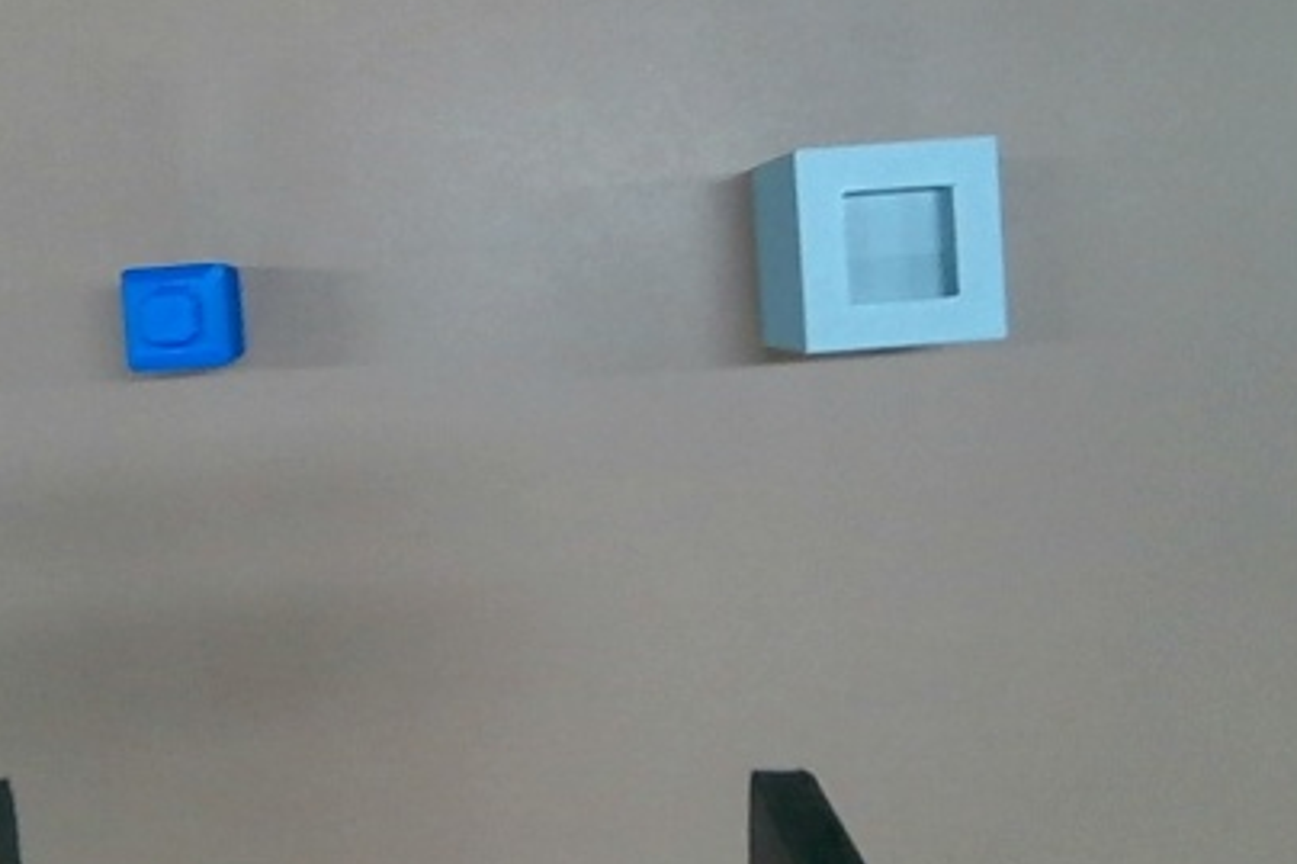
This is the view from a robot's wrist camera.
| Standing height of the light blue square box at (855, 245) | 78 millimetres. |
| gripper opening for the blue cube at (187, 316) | 51 millimetres. |
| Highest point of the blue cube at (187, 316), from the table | 77 millimetres. |
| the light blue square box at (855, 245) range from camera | 557 millimetres. |
